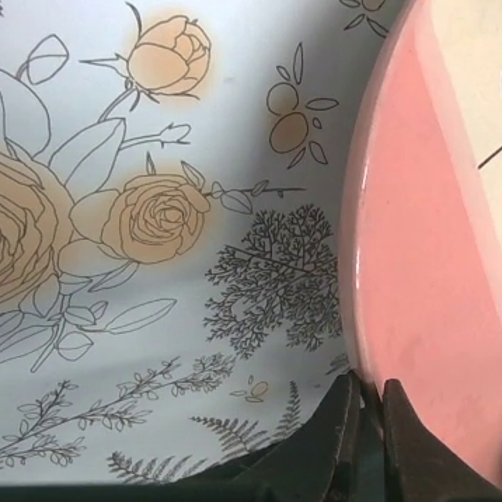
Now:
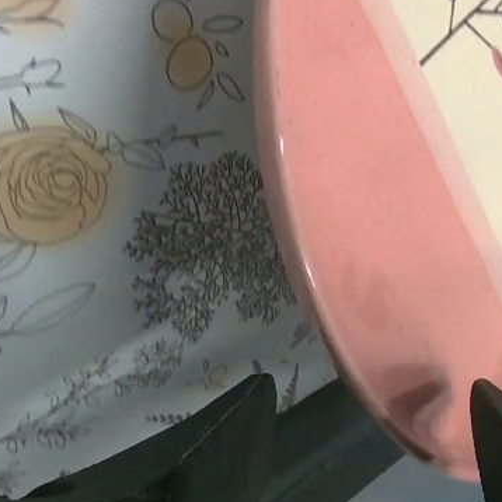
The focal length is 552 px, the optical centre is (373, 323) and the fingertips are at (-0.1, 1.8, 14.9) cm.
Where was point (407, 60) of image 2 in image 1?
[468, 166]
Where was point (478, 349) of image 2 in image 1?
[485, 401]
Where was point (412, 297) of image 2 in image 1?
[441, 356]
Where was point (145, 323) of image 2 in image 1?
[208, 337]
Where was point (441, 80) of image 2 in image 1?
[493, 180]
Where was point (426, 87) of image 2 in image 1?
[480, 187]
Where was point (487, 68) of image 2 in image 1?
out of view
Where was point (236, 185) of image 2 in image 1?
[306, 232]
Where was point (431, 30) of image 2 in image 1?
[492, 139]
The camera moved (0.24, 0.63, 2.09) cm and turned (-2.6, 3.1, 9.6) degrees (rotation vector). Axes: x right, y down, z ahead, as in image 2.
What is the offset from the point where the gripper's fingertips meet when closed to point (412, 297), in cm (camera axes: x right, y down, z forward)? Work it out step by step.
Match in image 1: (441, 356)
Lens distortion: small
With the camera's turn undone = (441, 356) rotated by (2.6, -3.1, -9.6) degrees = (413, 322)
Shift in y = 322 - 297 = 25 px
Pixels from centre = 322 - 323 = -1 px
Depth = (focal length * move down - pixels from centre * move ahead) / shift = (552 * 0.63 - (-1) * 2.09) / 25 = (347.76 - (-2.09)) / 25 = 349.85 / 25 = 14.0 cm
Right of the camera = (x - centre x) * depth / focal length = (412 - 373) * 14.0 / 552 = 1.0 cm
Down from the camera = (y - centre y) * depth / focal length = (297 - 323) * 14.0 / 552 = -0.7 cm
Offset = (right, down, depth) - fingertips = (1.0, -0.7, 14.0) - (-0.1, 1.8, 14.9) = (1.1, -2.5, -0.9) cm
If I closed now, would that point be between the fingertips? no
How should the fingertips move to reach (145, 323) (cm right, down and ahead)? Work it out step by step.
Match in image 1: (208, 337)
Lens distortion: small
With the camera's turn undone = (208, 337) rotated by (2.6, -3.1, -9.6) degrees = (178, 342)
Shift in x = 178 - 145 = 33 px
Pixels from centre = 178 - 373 = -195 px
Depth = (focal length * move right - pixels from centre * move ahead) / shift = (552 * 0.24 - (-195) * 2.09) / 33 = (132.48 - (-407.55)) / 33 = 540.03 / 33 = 16.4 cm
Right of the camera = (x - centre x) * depth / focal length = (145 - 373) * 16.4 / 552 = -6.8 cm
Down from the camera = (y - centre y) * depth / focal length = (323 - 323) * 16.4 / 552 = 0.0 cm
Offset = (right, down, depth) - fingertips = (-6.8, 0.0, 16.4) - (-0.1, 1.8, 14.9) = (-6.7, -1.8, 1.5) cm
If I closed now, would that point be between the fingertips? no
